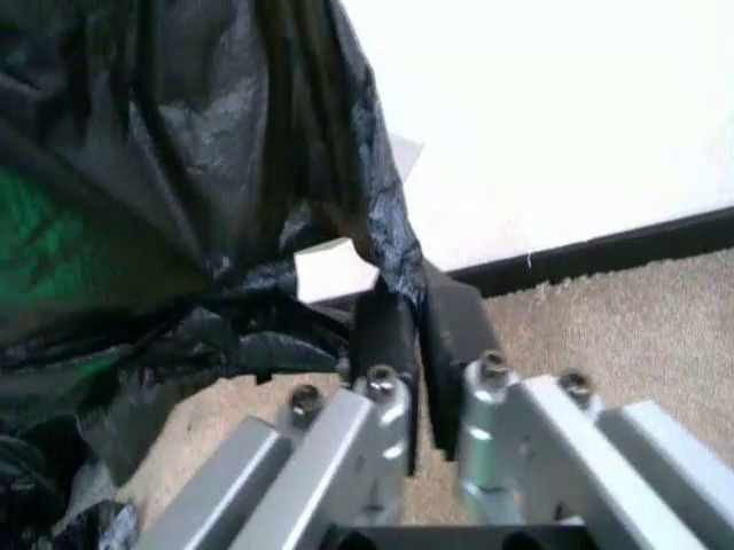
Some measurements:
- If I drew a straight line from the spot at (32, 468) to the spot at (244, 389), how long would it be? Answer in centimeters. Number only.
= 37.7
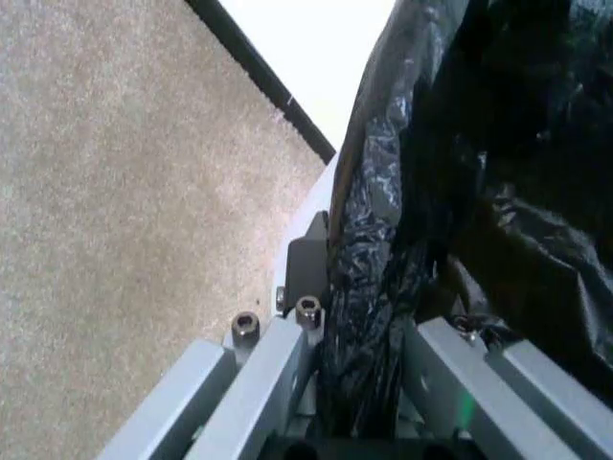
- If I drew a straight line from the spot at (200, 381) to the spot at (39, 184), how long would it be? Answer in centimeters. Number only.
= 45.5
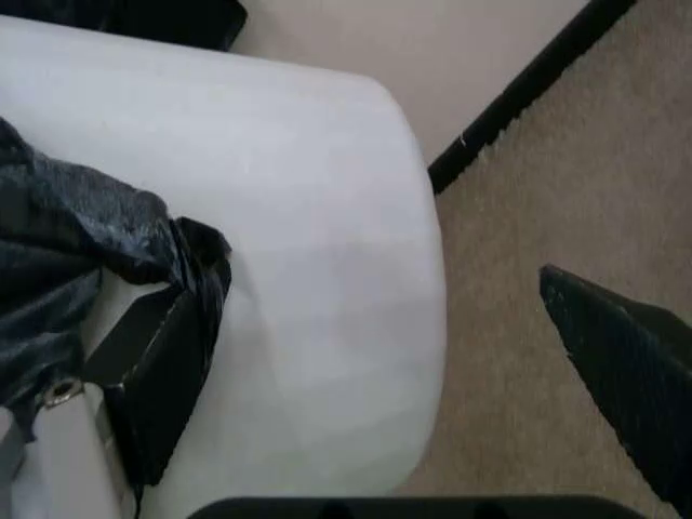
- If I drew a straight line from the spot at (452, 370) to the bin at (313, 270), how long would it be? Answer in centimeters. Number only.
= 46.8
